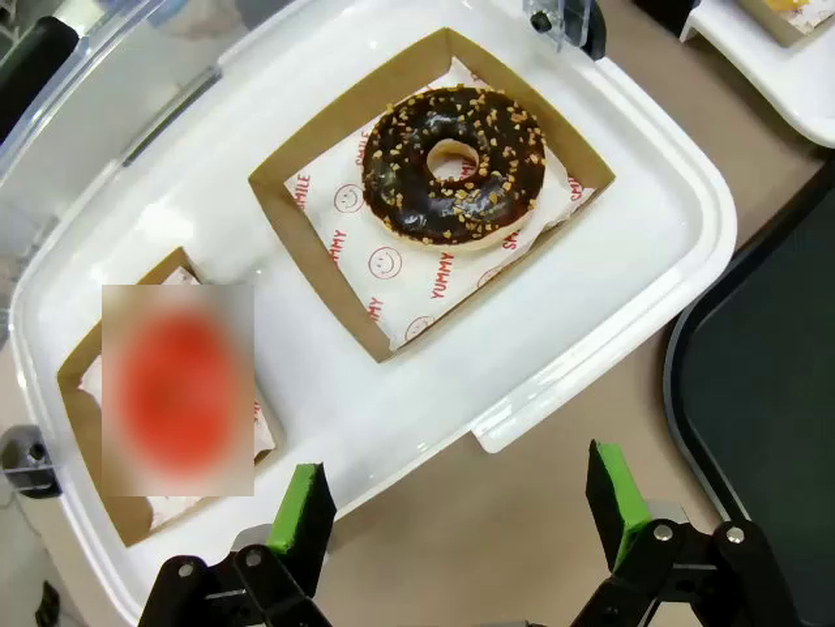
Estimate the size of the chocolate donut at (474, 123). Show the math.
Actual size ≈ 8.9 cm
Edges: (364, 155), (543, 177)
Size in pixels = √((543 − 364)² + (177 − 155)²) = 180 px
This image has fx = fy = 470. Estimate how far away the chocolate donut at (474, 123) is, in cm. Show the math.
Distance = focal length × actual size / size in pixels = 470 × 8.9 / 180 = 23.2 cm
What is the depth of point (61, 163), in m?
0.253
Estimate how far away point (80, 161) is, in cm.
26.4
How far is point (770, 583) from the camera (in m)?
0.063
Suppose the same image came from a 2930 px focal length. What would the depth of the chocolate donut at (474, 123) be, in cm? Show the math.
Distance = focal length × actual size / size in pixels = 2930 × 8.9 / 180 = 144.9 cm
